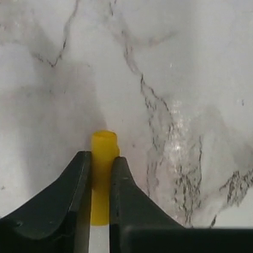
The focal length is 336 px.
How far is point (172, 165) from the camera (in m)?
0.16
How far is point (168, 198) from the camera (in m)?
0.17
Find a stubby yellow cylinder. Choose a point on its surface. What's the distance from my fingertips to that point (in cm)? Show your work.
Where the fingertips would meet: at (99, 165), depth ≈ 14.9 cm
Stubby yellow cylinder: at (104, 146), depth ≈ 14.1 cm
Forward = object depth - fingertip depth = 14.1 - 14.9 = -0.8 cm
Right of the fingertips ≈ 0.3 cm
Down from the fingertips ≈ -0.9 cm
Distance = √(forward² + right² + down²) = √((-0.8)² + 0.3² + (-0.9)²) = 1.2 cm
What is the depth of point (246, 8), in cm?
15.2
